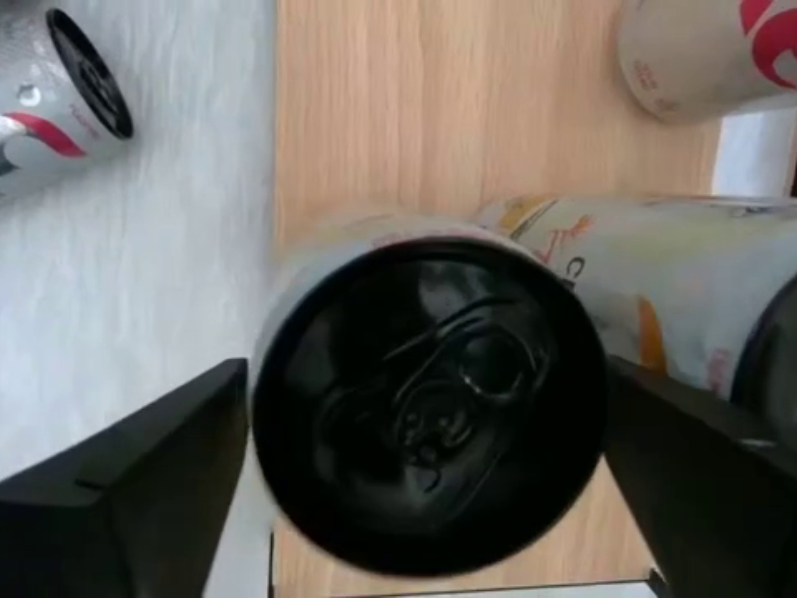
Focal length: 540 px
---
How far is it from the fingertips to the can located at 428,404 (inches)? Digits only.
0.6

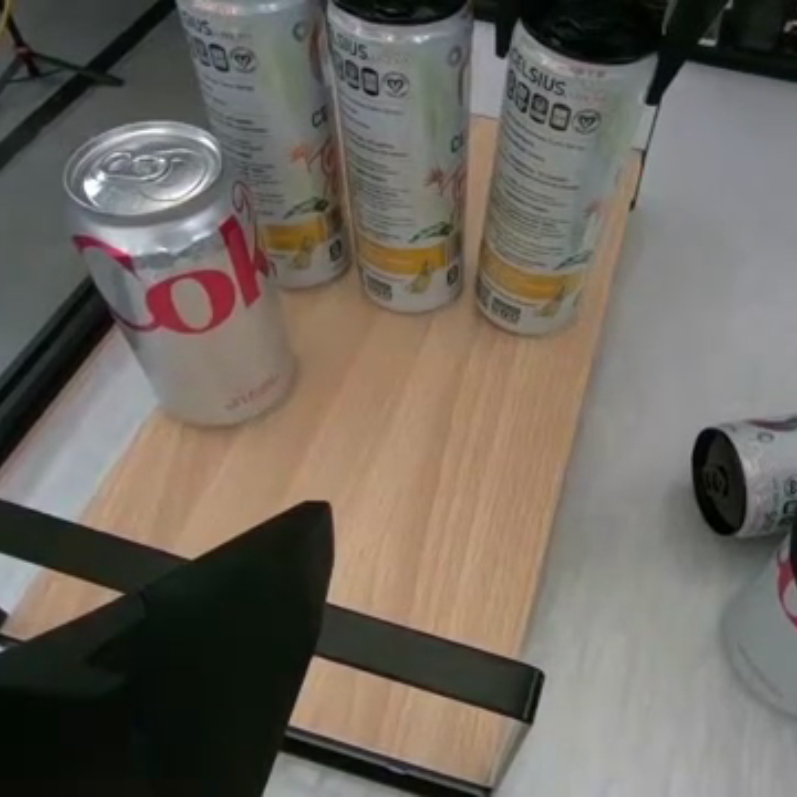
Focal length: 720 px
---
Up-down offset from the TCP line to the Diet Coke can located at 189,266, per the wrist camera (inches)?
up by 0.6

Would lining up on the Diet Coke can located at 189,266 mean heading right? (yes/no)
no

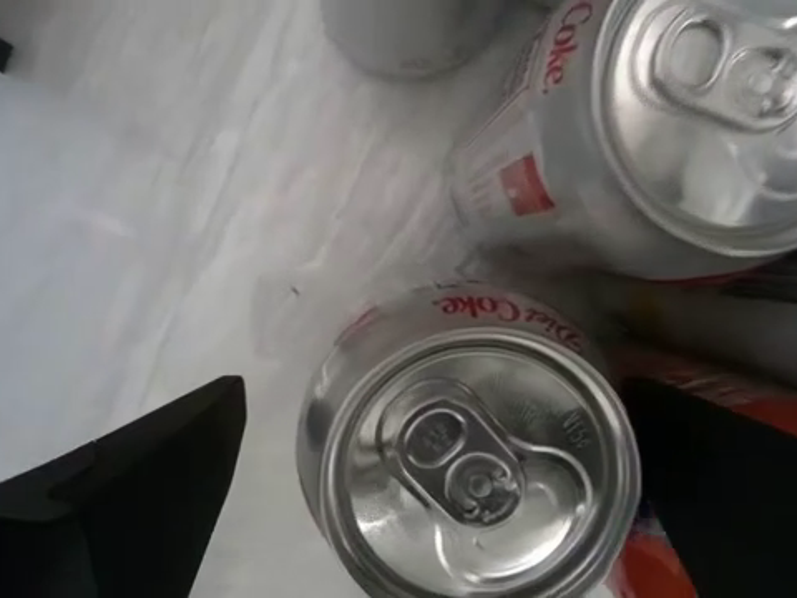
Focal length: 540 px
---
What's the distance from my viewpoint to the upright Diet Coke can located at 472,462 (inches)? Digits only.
3.3

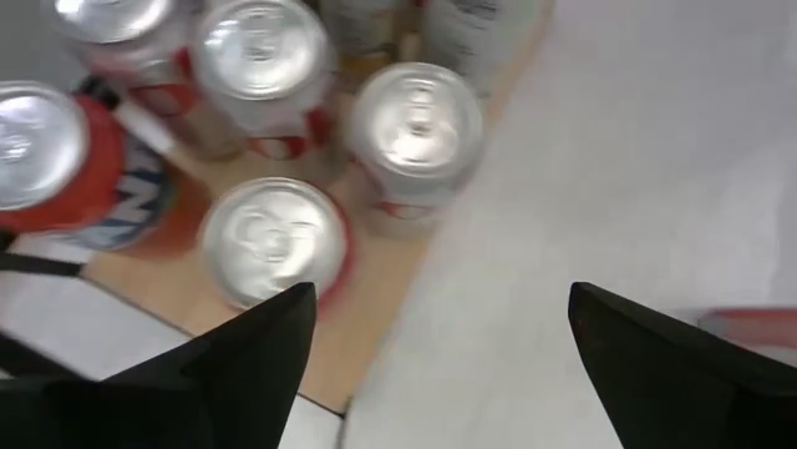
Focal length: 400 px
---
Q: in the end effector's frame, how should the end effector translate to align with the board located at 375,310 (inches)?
left by 1.1; down by 3.6

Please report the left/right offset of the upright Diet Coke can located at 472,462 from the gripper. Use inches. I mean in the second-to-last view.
right by 0.2

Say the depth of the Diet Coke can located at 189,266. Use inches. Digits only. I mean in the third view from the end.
10.1

